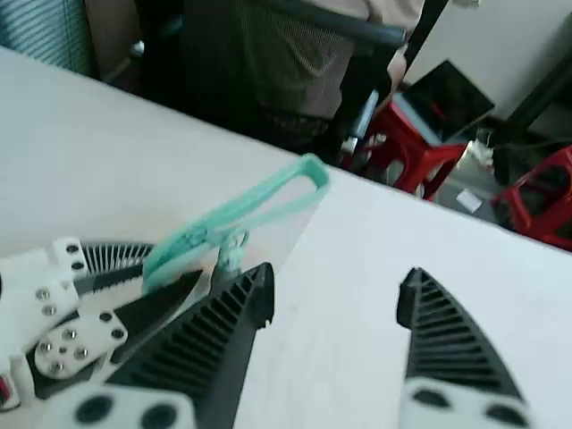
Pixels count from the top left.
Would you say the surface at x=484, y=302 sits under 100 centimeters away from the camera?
yes

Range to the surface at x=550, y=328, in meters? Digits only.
0.526

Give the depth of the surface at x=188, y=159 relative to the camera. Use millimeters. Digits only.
501

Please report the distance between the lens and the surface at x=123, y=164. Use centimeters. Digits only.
46.7

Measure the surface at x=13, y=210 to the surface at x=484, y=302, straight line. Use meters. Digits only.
0.545

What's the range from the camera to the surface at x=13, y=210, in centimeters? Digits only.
39.8

